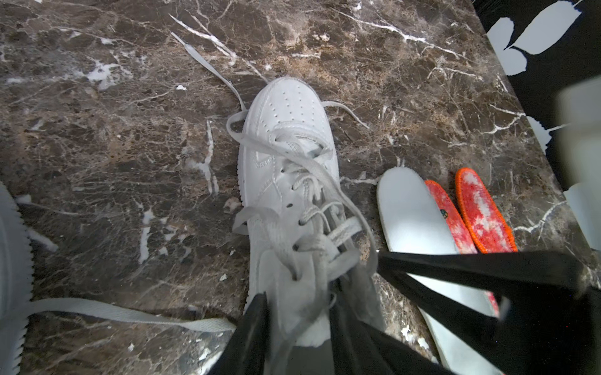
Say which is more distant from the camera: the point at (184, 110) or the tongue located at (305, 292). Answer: The point at (184, 110) is deeper.
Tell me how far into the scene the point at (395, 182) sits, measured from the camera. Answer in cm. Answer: Roughly 25.9 centimeters from the viewpoint.
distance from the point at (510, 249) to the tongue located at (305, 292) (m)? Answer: Close to 0.359 meters.
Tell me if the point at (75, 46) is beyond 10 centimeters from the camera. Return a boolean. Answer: true
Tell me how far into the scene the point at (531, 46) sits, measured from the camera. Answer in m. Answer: 0.471 meters.
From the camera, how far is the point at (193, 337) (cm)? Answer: 16.2 centimeters.
